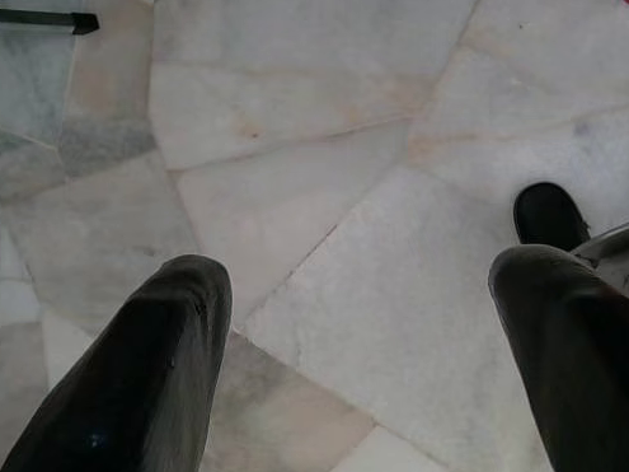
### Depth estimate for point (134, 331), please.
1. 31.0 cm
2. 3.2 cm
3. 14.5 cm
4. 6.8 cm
4

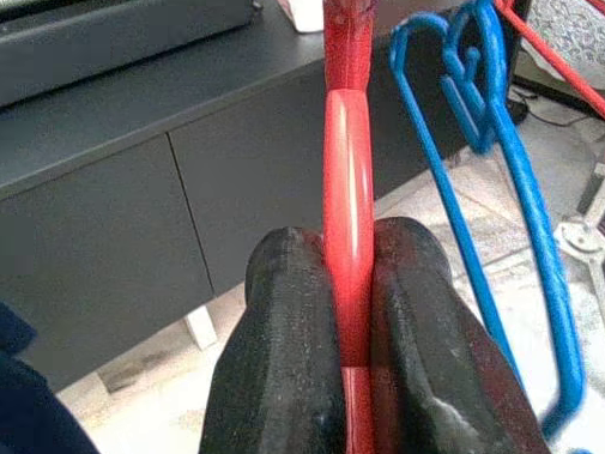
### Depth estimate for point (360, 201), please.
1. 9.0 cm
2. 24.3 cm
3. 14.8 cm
1

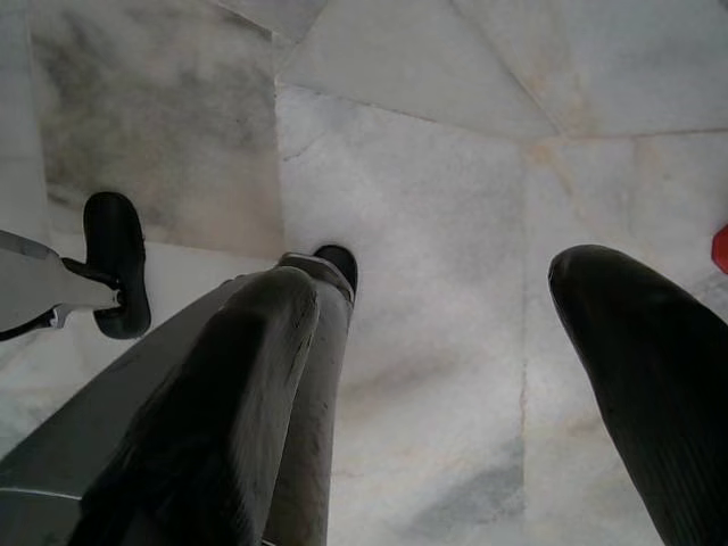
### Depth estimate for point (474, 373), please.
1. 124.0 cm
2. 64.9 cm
2

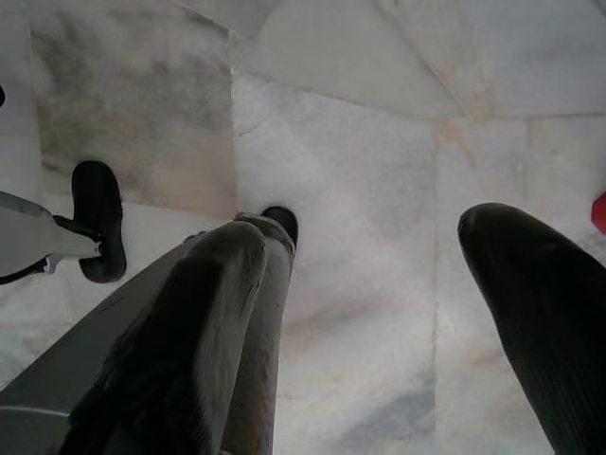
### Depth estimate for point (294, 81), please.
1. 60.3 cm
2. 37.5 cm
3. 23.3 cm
1

